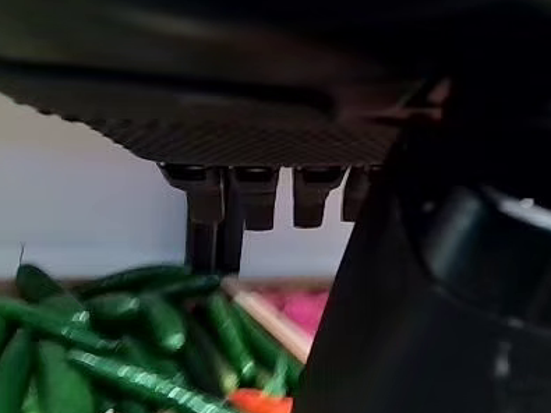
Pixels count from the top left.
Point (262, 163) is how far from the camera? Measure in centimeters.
9.6

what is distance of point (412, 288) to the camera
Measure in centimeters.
5.4

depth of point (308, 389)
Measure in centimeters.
7.3

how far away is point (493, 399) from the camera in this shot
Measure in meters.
0.054

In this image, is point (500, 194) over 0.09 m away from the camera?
No.

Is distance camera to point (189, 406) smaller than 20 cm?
No.

